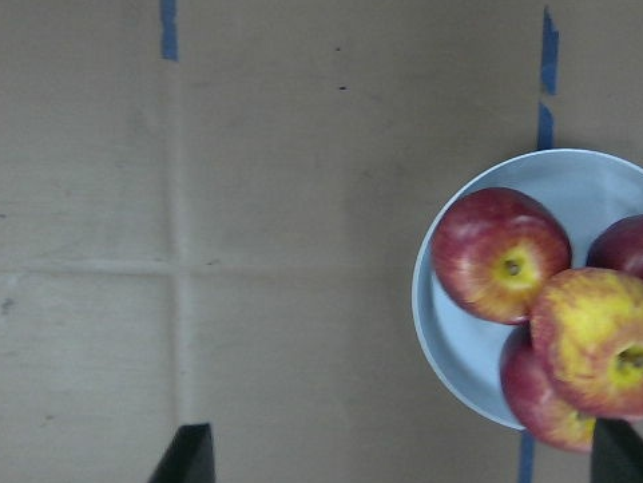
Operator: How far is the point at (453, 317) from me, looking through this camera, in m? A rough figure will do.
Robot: 0.40 m
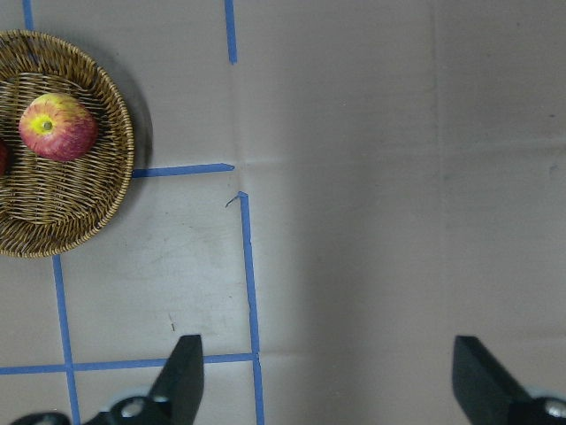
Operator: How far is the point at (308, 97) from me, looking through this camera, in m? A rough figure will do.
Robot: 0.49 m
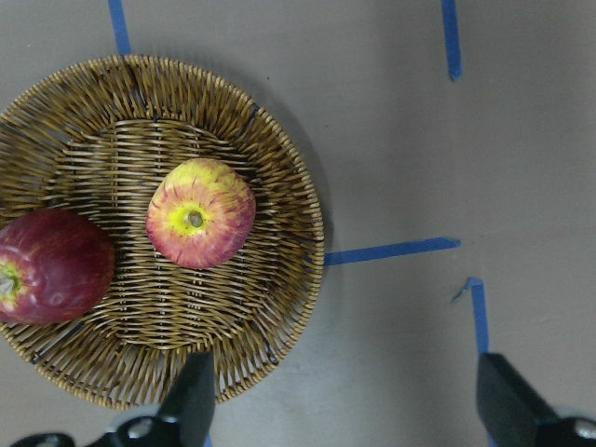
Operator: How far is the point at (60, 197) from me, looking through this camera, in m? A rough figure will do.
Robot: 0.33 m
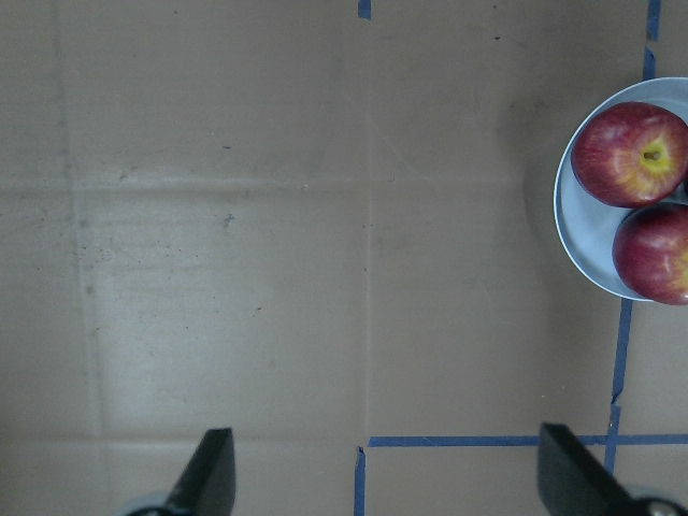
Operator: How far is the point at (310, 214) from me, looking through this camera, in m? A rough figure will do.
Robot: 0.43 m
